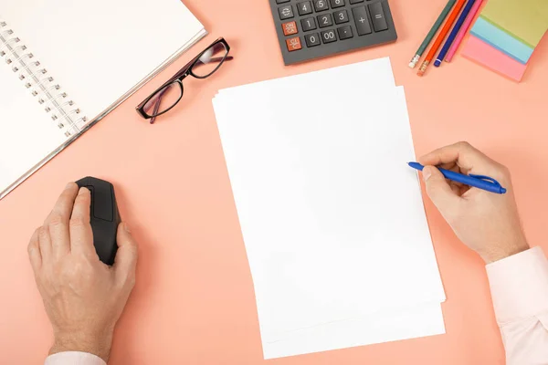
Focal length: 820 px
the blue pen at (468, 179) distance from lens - 93 cm
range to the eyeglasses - 99 cm
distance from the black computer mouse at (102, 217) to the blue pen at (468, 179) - 43 cm
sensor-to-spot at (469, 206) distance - 94 cm
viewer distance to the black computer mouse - 97 cm
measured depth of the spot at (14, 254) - 99 cm
